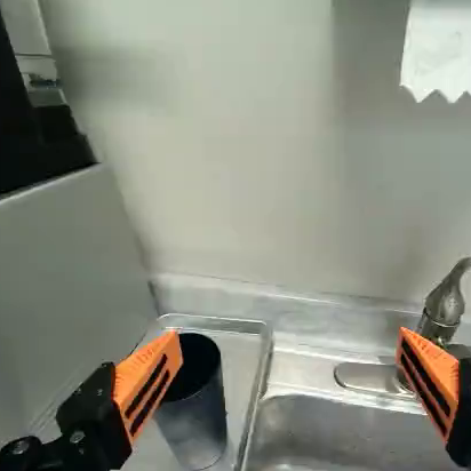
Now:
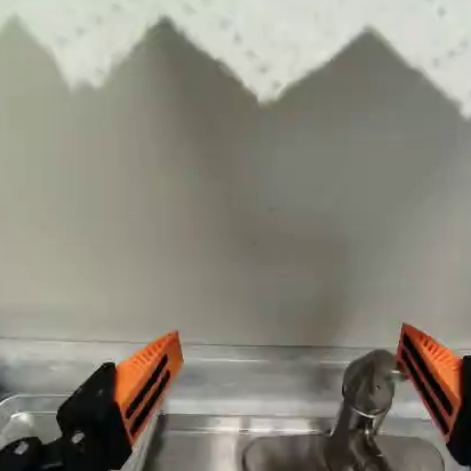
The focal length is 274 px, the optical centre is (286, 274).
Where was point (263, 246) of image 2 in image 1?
[372, 212]
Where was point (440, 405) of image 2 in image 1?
on the gripper
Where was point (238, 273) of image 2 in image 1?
[349, 232]
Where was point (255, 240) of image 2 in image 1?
[367, 207]
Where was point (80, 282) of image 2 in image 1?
[239, 231]
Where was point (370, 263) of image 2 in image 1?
[447, 230]
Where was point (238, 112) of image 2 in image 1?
[378, 122]
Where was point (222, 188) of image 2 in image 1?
[355, 169]
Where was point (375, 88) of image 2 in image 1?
[466, 110]
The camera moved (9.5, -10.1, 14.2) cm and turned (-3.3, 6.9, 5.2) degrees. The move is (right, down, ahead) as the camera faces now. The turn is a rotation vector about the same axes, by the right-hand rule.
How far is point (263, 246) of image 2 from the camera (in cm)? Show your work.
Same point in image 1: (372, 212)
Lens distortion: small
Without the rotation = (372, 212) rotated by (3.3, -6.9, -5.2) degrees = (331, 191)
Shift in x = 331 - 263 = 68 px
Pixels from centre = 331 - 286 = 45 px
Depth = (focal length * move right - pixels from centre * move ahead) / shift = (274 * 9.5 - 45 * 14.2) / 68 = (2603 - 639) / 68 = 1964 / 68 = 28.9 cm
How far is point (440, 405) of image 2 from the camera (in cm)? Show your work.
Same point in image 1: it moves with the camera, so can't triangulate
Depth by eye: about 12.9 cm
